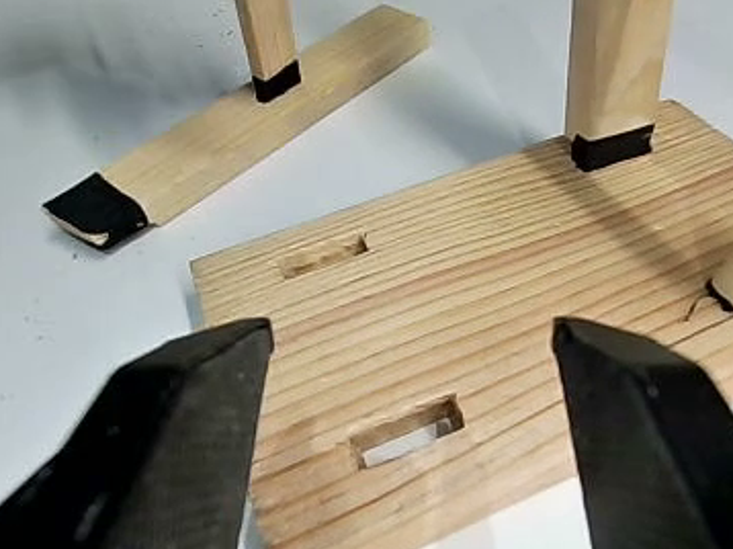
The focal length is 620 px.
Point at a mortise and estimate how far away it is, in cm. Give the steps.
Position in the image: (414, 431)
Endpoints: (357, 454), (459, 413)
Span in the image = √((459 - 357)² + (454 - 413)²) = 110 px
Actual span ≈ 3.5 cm
Depth = focal length × actual span / span in the image = 620 × 3.5 / 110 = 19.7 cm
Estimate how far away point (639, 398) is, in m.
0.07
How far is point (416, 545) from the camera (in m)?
0.18
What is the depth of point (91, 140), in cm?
34.9
